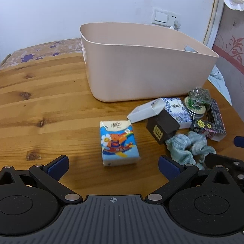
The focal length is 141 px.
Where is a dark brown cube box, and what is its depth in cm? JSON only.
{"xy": [162, 128], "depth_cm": 19.2}
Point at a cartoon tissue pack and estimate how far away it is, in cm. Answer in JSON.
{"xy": [118, 142], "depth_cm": 18.3}
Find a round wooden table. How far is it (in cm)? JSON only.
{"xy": [29, 104], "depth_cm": 25.0}
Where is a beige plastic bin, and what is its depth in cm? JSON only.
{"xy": [144, 69], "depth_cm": 20.2}
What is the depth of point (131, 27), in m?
0.31
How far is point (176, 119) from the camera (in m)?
0.22
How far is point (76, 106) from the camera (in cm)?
25.3
